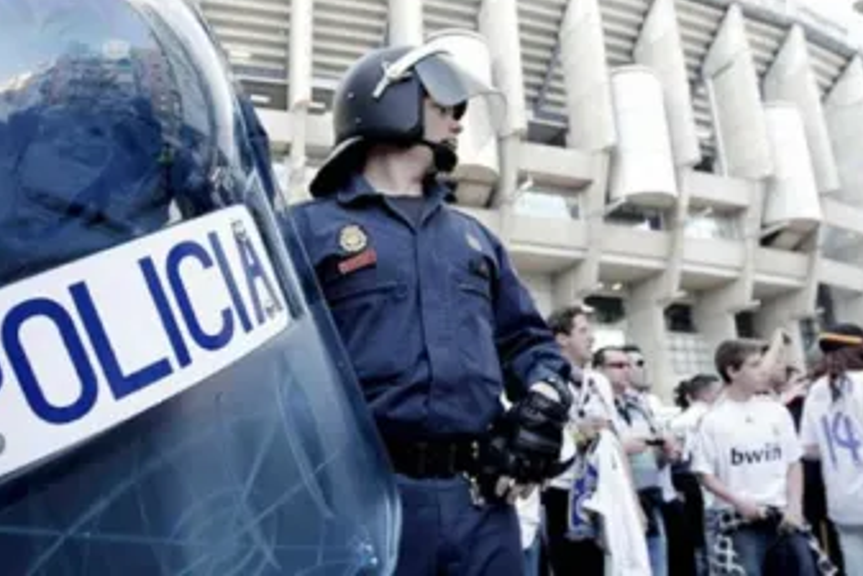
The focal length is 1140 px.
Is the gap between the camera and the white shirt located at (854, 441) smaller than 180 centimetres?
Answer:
No.
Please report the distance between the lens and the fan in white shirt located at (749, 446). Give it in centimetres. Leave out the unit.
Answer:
456.4
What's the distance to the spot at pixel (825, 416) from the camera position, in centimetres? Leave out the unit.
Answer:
454.7
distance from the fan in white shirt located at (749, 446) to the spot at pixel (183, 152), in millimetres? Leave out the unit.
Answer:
3597
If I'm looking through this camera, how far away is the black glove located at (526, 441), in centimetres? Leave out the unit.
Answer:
236.8
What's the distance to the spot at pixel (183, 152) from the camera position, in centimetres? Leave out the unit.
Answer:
158.9
